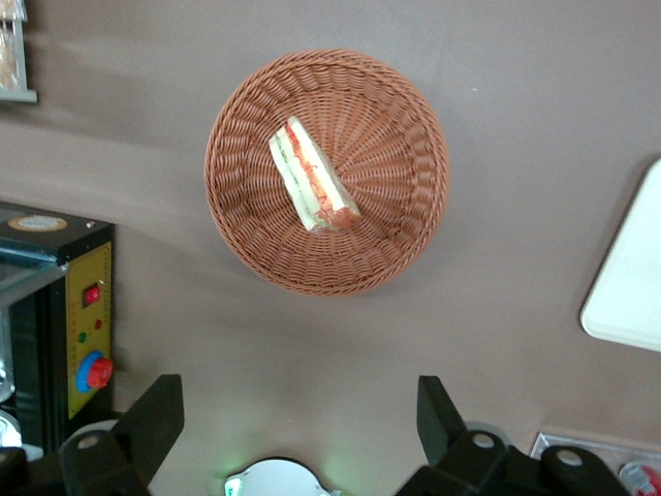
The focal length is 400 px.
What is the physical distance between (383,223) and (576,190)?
25.7 centimetres

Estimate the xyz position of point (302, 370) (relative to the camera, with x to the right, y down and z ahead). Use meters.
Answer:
(-0.049, 0.183, 0.626)

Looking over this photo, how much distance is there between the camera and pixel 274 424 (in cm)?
66.1

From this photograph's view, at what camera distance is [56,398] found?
1.688ft

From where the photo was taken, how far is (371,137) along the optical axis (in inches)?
19.62

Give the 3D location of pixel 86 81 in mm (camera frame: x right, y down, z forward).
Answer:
(-314, -219, 505)

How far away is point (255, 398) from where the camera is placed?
2.121 ft

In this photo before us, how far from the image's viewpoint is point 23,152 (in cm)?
53.7

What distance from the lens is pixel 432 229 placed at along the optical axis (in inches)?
19.28

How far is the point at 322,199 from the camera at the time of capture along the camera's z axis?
419 mm

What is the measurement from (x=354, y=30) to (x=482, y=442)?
0.488 meters

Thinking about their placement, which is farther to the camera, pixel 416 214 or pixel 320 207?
pixel 416 214

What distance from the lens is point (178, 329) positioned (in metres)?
0.612

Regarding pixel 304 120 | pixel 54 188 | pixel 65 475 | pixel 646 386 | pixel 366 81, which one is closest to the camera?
pixel 65 475

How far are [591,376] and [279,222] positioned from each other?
52.5cm

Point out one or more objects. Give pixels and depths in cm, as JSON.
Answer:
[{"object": "basket", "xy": [402, 222], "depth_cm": 52.6}, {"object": "sandwich", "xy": [312, 177], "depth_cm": 43.5}]

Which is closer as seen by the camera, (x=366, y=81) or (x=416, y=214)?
(x=366, y=81)

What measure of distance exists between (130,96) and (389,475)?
70.6 centimetres
